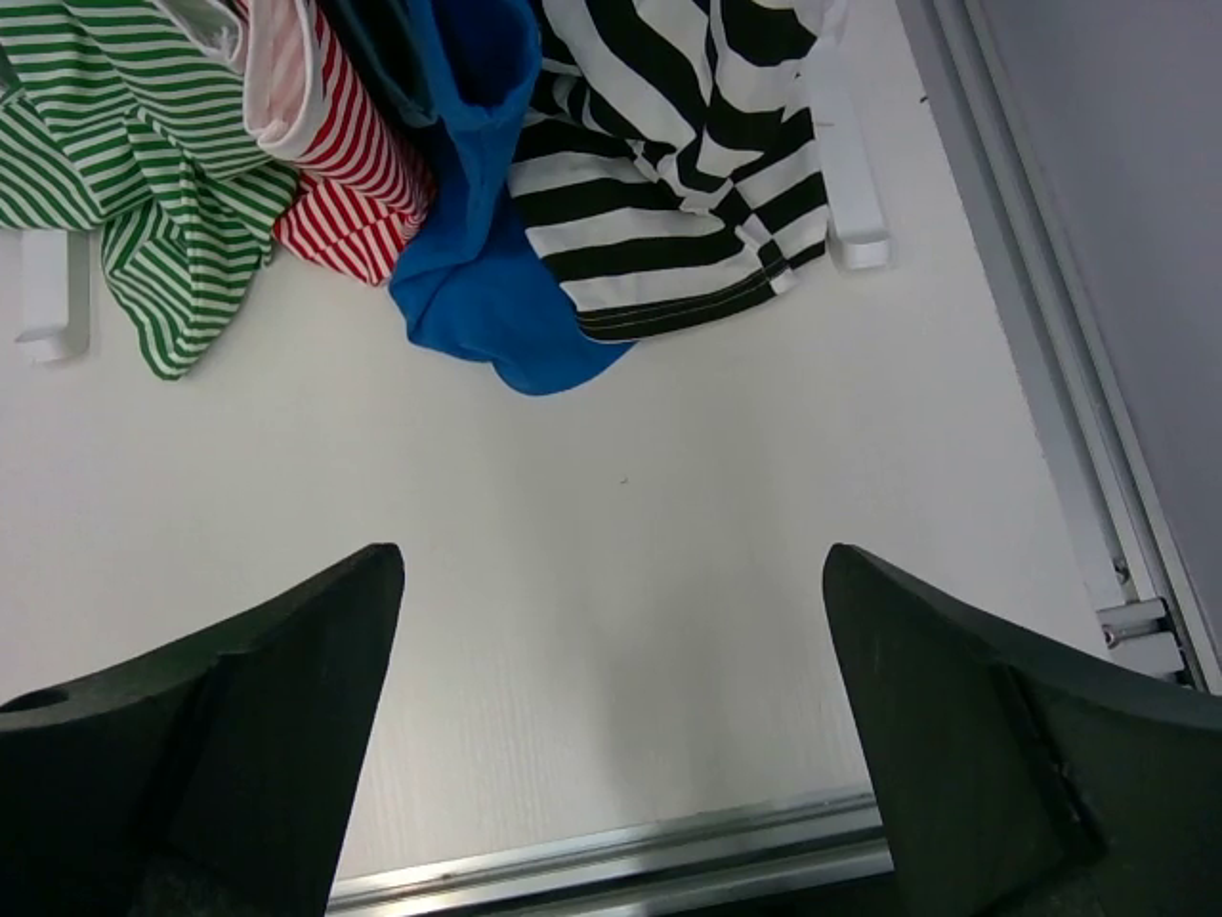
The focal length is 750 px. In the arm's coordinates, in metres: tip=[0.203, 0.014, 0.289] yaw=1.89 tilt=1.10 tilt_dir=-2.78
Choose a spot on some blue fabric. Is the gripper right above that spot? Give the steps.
Blue fabric: at (478, 297)
Spot straight below the gripper: (656, 614)
Error right in the image ≈ -0.102 m
Error up in the image ≈ 0.183 m
Image right, in the arm's axes = (cos(yaw), sin(yaw)) = (cos(1.89), sin(1.89)) = (-0.314, 0.949)
Image up, in the arm's axes = (-sin(yaw), cos(yaw)) = (-0.949, -0.314)
Move = error right · image right + error up · image up = -0.102 · (-0.314, 0.949) + 0.183 · (-0.949, -0.314) = (-0.142, -0.154) m
Goal = tip + move = (0.203, 0.014) + (-0.142, -0.154) = (0.061, -0.140) m
Length of the move = √((-0.142)² + (-0.154)²) = 0.209 m
Lined up (within 0.02 m)? 0.209 ≥ 0.02, so no
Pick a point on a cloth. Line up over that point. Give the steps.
Cloth: at (655, 148)
Spot straight below the gripper: (656, 614)
Error right in the image ≈ 0.006 m
Error up in the image ≈ 0.223 m
Image right, in the arm's axes = (cos(yaw), sin(yaw)) = (cos(1.89), sin(1.89)) = (-0.314, 0.949)
Image up, in the arm's axes = (-sin(yaw), cos(yaw)) = (-0.949, -0.314)
Move = error right · image right + error up · image up = 0.006 · (-0.314, 0.949) + 0.223 · (-0.949, -0.314) = (-0.214, -0.064) m
Goal = tip + move = (0.203, 0.014) + (-0.214, -0.064) = (-0.011, -0.050) m
Length of the move = √((-0.214)² + (-0.064)²) = 0.223 m
Lined up before the move (within 0.02 m)? 0.223 ≥ 0.02, so no
